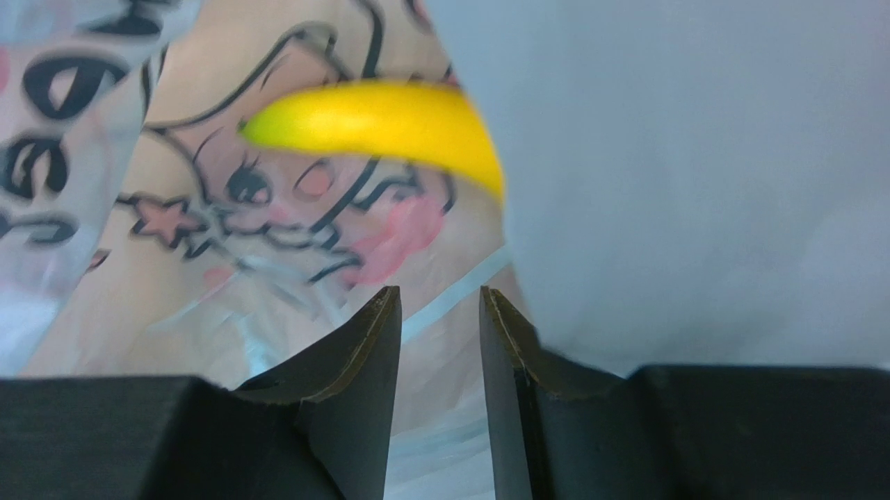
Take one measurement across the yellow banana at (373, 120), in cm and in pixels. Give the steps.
True size ≈ 10.2 cm
Endpoints: (284, 97), (496, 153)
Size in pixels = √((496 − 284)² + (153 − 97)²) = 219 px
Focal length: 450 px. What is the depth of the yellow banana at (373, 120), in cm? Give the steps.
Depth = focal length × true size / size in pixels = 450 × 10.2 / 219 = 21.0 cm
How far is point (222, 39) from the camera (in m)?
0.197
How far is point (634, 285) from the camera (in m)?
0.249
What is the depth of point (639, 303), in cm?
25.2
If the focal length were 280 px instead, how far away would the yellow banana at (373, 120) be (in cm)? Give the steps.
Depth = focal length × true size / size in pixels = 280 × 10.2 / 219 = 13.0 cm
